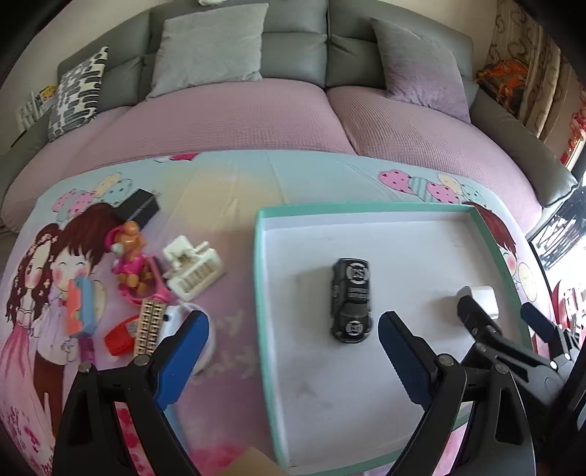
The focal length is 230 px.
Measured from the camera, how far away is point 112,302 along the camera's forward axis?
0.178 m

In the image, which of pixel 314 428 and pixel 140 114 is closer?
pixel 314 428

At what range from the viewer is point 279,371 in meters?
0.159

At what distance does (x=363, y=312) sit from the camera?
16.5cm

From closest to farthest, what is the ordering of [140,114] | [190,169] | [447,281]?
[447,281] < [190,169] < [140,114]

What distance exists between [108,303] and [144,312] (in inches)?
3.11

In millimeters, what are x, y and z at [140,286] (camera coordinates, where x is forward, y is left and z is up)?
(171, 140, -31)

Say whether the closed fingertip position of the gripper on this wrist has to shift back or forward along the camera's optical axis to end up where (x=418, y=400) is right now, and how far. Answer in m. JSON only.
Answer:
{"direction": "back", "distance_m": 0.067}

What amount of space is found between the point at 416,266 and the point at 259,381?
18.9cm

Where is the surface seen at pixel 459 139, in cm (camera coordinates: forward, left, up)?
(44.1, -47.0, 31.6)

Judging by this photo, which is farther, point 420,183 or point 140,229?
point 420,183

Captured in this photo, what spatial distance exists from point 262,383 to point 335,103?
716mm

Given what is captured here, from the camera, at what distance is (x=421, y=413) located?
0.135 m

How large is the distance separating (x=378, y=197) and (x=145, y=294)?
286mm

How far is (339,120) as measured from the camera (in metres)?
0.502

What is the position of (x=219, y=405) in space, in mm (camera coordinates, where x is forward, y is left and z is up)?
(143, 58, -122)

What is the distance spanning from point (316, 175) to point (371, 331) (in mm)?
205

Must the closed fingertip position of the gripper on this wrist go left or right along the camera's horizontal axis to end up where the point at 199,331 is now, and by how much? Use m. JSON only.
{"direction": "left", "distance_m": 0.045}

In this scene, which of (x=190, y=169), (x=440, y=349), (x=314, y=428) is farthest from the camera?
(x=190, y=169)

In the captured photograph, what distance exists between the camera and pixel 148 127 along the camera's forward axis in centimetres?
39.3

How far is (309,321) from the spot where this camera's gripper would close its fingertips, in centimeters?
5.9

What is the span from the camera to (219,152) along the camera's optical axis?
0.319 metres

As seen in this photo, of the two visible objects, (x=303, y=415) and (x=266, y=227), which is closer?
(x=303, y=415)

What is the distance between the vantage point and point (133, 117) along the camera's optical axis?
1.451 feet

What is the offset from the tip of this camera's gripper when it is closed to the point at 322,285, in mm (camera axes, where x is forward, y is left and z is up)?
(70, -27, 5)

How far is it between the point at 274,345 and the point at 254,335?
0.064ft

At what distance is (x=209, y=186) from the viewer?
267 millimetres
